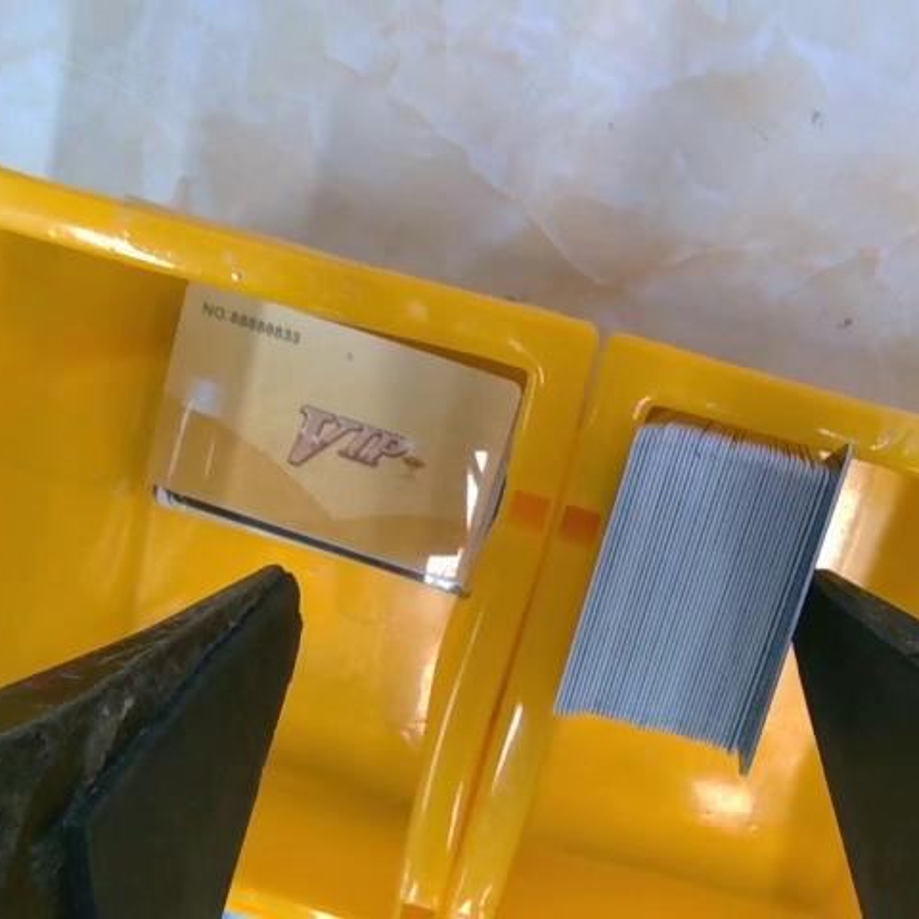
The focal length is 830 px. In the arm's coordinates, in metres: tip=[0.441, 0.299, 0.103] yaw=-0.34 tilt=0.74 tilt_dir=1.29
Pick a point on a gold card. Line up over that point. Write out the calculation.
Gold card: pixel (334, 435)
Where the gripper would land: (547, 576)
Error right in the image ≈ -0.057 m
Error up in the image ≈ 0.019 m
Image right, in the arm's axes = (cos(yaw), sin(yaw)) = (cos(-0.34), sin(-0.34)) = (0.943, -0.333)
Image up, in the arm's axes = (-sin(yaw), cos(yaw)) = (0.333, 0.943)
Move = error right × image right + error up × image up = -0.057 × (0.943, -0.333) + 0.019 × (0.333, 0.943) = (-0.047, 0.037) m
Goal = tip + move = (0.441, 0.299) + (-0.047, 0.037) = (0.394, 0.336) m
Distance to move = √((-0.047)² + 0.037²) = 0.060 m
Lined up before the move (within 0.02 m)? 0.060 ≥ 0.02, so no
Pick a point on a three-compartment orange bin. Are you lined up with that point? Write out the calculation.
Three-compartment orange bin: pixel (452, 805)
Where the gripper would land: (547, 576)
Error right in the image ≈ -0.018 m
Error up in the image ≈ -0.047 m
Image right, in the arm's axes = (cos(yaw), sin(yaw)) = (cos(-0.34), sin(-0.34)) = (0.943, -0.333)
Image up, in the arm's axes = (-sin(yaw), cos(yaw)) = (0.333, 0.943)
Move = error right × image right + error up × image up = -0.018 × (0.943, -0.333) + (-0.047) × (0.333, 0.943) = (-0.033, -0.038) m
Goal = tip + move = (0.441, 0.299) + (-0.033, -0.038) = (0.408, 0.261) m
Distance to move = √((-0.033)² + (-0.038)²) = 0.050 m
Lined up (within 0.02 m)? 0.050 ≥ 0.02, so no
